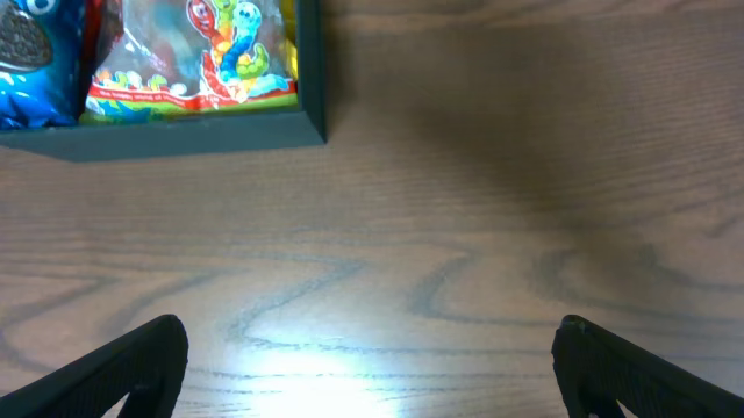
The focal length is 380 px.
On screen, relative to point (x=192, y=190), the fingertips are lower.
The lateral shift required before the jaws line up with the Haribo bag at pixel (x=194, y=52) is 4.2 inches to the left.
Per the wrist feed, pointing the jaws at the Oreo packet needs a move up.
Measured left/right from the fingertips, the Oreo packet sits 7.6 inches to the left.
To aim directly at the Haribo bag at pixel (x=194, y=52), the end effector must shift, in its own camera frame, up.
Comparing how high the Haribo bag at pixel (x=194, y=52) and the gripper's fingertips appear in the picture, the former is higher.
